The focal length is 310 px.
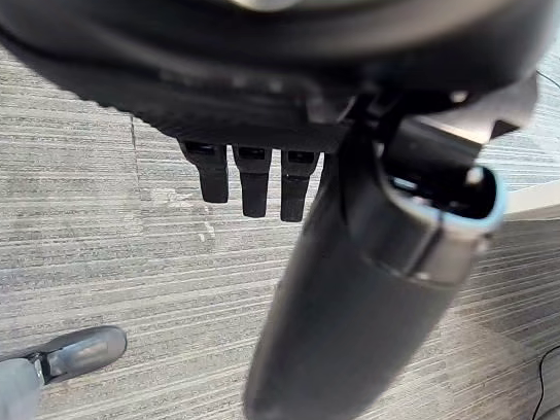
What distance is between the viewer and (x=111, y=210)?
642mm

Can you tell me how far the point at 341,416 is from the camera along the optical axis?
0.08 metres

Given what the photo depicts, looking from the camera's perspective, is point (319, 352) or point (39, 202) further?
point (39, 202)

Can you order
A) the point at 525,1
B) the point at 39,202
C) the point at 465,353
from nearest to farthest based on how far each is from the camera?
1. the point at 525,1
2. the point at 39,202
3. the point at 465,353

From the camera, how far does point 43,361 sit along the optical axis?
21.20 inches

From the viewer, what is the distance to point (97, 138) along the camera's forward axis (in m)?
0.67

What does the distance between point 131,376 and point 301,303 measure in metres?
0.66

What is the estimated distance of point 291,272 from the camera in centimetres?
7.1

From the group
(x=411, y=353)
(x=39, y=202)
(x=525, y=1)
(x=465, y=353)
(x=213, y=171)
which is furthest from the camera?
(x=465, y=353)

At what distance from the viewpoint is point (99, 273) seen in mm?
609

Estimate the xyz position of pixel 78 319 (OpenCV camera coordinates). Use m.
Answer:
(-0.361, 0.199, 0.585)

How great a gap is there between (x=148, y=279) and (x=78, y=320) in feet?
0.43

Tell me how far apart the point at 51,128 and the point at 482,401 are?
51.26 inches

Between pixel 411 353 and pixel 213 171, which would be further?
pixel 213 171

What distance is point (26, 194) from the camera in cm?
60.4

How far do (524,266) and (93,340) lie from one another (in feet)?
4.36

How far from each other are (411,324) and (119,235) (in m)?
0.67

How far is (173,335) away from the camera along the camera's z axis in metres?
0.63

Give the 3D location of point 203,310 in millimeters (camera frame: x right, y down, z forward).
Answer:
(-159, 210, 655)

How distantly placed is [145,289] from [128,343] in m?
0.10

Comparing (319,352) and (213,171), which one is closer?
(319,352)

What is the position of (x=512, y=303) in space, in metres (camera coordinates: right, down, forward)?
(0.804, 0.323, 1.014)

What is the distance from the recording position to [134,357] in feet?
1.96
